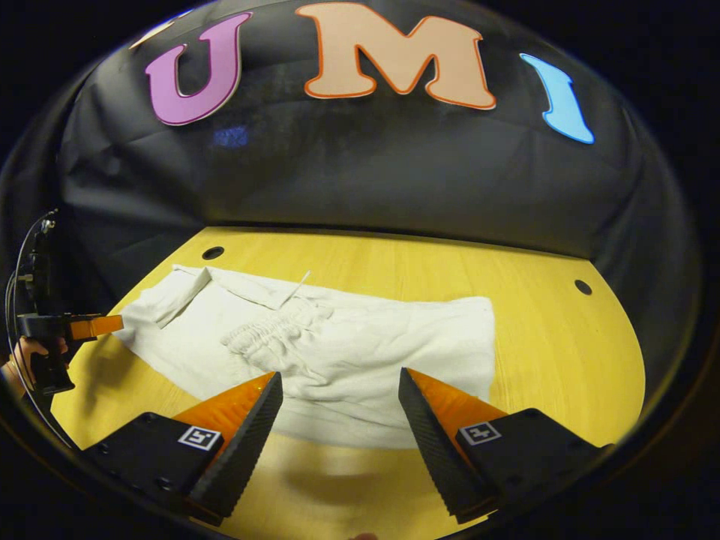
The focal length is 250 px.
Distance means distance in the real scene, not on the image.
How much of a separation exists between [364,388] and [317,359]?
0.061 meters

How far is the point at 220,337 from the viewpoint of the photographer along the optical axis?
29.6 cm

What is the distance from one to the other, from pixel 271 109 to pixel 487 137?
1.392 feet

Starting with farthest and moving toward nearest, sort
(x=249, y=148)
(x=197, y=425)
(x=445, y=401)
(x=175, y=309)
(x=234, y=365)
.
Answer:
1. (x=249, y=148)
2. (x=175, y=309)
3. (x=234, y=365)
4. (x=445, y=401)
5. (x=197, y=425)

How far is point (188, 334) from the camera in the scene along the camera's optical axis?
28.8 cm

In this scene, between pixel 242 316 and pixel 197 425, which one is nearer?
pixel 197 425

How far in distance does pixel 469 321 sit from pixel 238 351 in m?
0.281

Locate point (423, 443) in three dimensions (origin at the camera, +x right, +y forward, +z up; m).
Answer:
(0.034, 0.086, -0.096)

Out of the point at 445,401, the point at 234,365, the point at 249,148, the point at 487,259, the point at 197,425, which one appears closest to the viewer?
the point at 197,425

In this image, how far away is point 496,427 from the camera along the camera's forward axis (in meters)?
0.066

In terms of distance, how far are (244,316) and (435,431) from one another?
0.334 m

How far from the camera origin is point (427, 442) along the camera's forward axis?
8.2 centimetres

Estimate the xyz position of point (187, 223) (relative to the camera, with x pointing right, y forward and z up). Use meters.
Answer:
(-0.496, 0.554, 0.160)

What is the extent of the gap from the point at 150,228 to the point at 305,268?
0.494 meters

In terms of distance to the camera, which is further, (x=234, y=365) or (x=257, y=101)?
(x=257, y=101)

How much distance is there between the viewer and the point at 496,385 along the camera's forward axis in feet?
0.796

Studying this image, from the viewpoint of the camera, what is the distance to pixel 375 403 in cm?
21.8

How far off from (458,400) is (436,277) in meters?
0.361

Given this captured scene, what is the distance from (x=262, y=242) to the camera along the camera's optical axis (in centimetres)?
52.6

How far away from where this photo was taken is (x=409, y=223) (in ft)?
1.700

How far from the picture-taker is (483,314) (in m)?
0.285

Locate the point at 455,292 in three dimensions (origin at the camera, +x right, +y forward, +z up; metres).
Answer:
(0.174, 0.411, -0.046)

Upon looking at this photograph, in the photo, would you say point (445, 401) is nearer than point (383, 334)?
Yes
